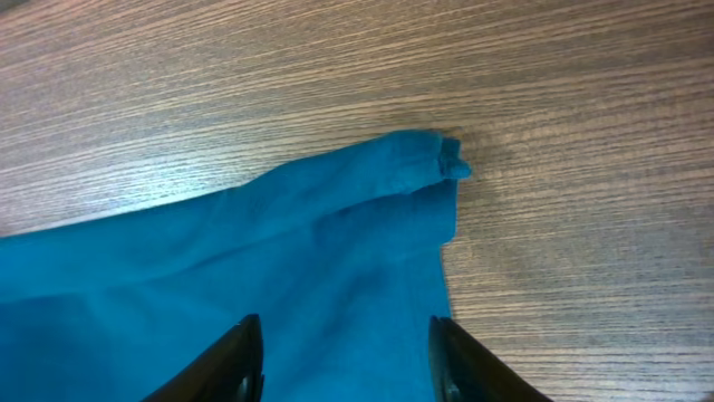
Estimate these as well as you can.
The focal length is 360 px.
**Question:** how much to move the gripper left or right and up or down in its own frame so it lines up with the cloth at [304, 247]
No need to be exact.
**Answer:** The in-plane displacement from the gripper axis to the cloth at [304, 247] amounts to 1 inch to the left and 1 inch down.

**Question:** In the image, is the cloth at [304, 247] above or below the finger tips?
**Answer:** In the image, the cloth at [304, 247] is above the finger tips.

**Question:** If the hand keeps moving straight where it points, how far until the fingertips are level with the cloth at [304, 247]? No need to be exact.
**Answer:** About 3 inches, forward only.

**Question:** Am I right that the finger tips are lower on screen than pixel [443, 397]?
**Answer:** No.

